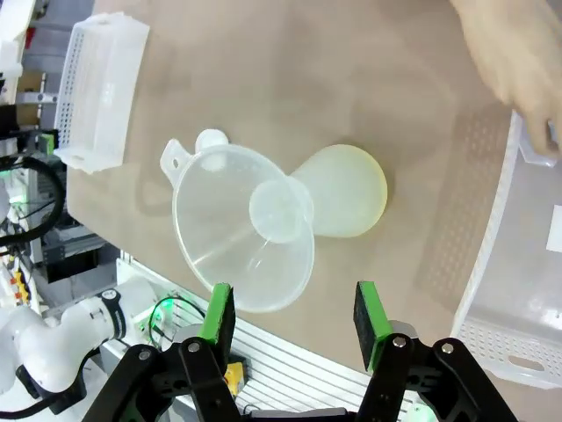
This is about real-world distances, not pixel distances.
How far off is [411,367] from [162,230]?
500mm

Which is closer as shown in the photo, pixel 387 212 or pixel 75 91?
pixel 387 212

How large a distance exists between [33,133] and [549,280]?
0.65 m

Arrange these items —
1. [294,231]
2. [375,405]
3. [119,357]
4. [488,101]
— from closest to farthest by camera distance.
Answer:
[375,405], [294,231], [488,101], [119,357]

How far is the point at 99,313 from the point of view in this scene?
62.3cm

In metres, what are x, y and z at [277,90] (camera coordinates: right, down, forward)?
(-0.007, -0.157, 0.384)

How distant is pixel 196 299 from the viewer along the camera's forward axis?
70.4 centimetres

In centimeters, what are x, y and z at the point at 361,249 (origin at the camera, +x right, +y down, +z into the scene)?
(9.3, 4.1, 36.6)

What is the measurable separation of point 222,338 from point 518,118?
28.6cm

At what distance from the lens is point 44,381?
0.42m

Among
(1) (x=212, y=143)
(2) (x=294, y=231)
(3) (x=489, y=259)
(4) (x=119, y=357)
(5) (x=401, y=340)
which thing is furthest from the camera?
(4) (x=119, y=357)

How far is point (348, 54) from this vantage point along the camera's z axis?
1.100 ft

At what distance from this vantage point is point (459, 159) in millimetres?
301

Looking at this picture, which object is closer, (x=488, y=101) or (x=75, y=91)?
(x=488, y=101)

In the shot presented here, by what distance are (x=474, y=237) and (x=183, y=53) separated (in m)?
0.48

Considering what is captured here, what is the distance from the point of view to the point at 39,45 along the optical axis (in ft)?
7.94

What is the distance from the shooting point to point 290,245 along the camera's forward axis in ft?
0.71

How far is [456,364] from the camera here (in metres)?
0.08

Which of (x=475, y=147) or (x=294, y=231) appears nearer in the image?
(x=294, y=231)

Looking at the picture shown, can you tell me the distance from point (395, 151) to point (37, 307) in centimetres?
186.0

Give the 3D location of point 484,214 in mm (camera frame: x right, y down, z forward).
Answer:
(218, 0, 296)

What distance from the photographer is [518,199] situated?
0.902 ft

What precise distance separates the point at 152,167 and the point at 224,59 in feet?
0.72
